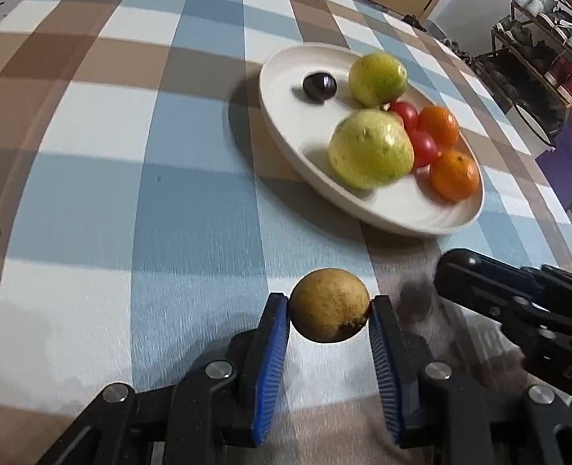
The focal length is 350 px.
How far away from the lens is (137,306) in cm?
13.9

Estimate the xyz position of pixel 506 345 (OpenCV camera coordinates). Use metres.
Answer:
(0.155, 0.084, 0.203)

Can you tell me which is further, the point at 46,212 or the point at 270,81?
the point at 270,81

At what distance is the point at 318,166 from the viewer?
0.729 ft

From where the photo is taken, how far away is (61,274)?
0.131m

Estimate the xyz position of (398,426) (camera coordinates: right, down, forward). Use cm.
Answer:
(2.4, 4.5, 6.8)

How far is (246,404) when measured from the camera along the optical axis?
0.242ft

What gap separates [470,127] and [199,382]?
43.0 centimetres

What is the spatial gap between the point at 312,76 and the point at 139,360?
0.734 ft

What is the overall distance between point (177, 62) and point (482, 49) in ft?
7.720

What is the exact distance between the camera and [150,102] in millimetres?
202

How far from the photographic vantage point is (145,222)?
16.1 cm

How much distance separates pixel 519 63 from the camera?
4.537 ft

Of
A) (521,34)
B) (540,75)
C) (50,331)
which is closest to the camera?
(50,331)

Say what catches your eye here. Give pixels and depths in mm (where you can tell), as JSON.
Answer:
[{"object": "shoe rack", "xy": [559, 40], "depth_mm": 1037}, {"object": "white plate", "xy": [282, 127]}, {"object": "round table", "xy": [57, 144], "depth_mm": 160}, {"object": "small brown-yellow fruit", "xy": [329, 305], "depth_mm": 113}]

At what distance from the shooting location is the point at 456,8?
2002 mm

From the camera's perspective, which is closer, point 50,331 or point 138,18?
point 50,331

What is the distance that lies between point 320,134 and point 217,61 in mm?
105
